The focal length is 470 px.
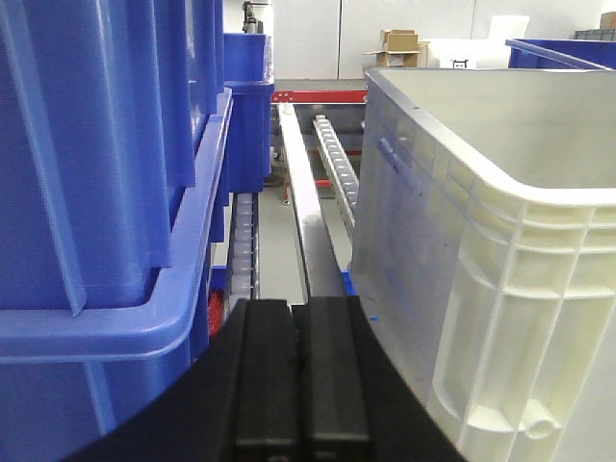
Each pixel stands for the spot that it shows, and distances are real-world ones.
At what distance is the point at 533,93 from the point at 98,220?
1.434 feet

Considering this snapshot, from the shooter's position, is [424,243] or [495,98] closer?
[424,243]

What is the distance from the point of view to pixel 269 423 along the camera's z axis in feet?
0.253

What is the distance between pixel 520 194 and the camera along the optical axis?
7.86 inches

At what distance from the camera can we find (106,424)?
0.784ft

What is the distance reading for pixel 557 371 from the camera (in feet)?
0.805

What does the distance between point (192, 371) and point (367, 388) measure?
0.031 metres

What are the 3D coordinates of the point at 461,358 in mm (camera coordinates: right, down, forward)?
(90, 81, 260)

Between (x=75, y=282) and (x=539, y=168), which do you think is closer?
(x=75, y=282)

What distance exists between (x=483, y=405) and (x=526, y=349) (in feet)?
0.147

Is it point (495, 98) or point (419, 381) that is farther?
point (495, 98)

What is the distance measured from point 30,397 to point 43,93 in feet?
0.470

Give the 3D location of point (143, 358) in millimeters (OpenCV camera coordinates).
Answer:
(-65, 64, 206)

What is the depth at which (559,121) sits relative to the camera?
49.7 cm

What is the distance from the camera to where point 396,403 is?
0.078 meters

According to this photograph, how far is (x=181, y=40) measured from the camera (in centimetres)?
31.0

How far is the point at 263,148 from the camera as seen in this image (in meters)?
0.760
